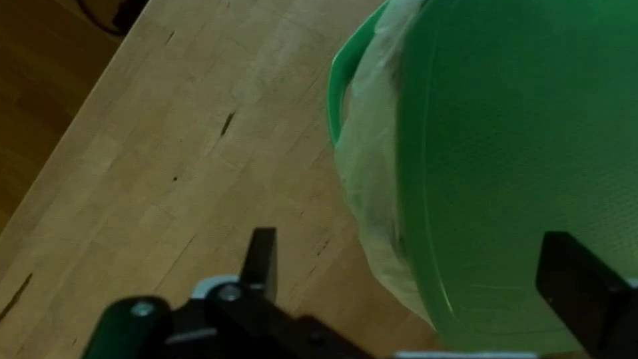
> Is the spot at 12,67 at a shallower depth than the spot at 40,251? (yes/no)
No.
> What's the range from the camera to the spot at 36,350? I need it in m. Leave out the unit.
0.458
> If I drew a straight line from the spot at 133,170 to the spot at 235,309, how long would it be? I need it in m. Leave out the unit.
0.346
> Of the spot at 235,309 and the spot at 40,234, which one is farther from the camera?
spot at 40,234
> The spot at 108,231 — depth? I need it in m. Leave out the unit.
0.433
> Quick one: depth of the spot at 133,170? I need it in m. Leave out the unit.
0.421
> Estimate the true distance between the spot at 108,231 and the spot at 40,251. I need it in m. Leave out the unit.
0.064
